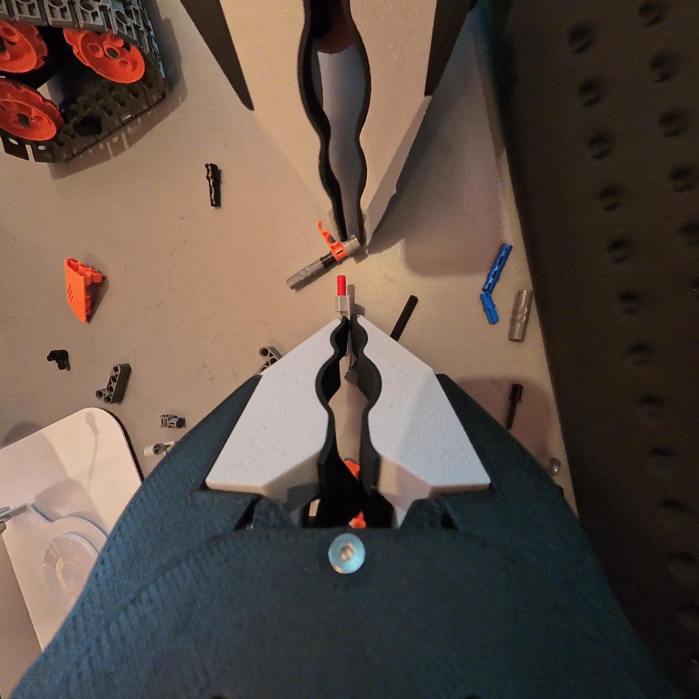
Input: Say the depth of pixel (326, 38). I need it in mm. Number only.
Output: 118
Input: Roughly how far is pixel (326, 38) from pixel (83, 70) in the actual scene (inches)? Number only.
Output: 8.1
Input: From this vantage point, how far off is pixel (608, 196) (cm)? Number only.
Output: 11.9
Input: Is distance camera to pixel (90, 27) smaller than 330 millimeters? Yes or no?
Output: yes
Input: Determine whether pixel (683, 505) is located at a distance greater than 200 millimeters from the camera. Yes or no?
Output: no
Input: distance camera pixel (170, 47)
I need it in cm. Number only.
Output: 18.8
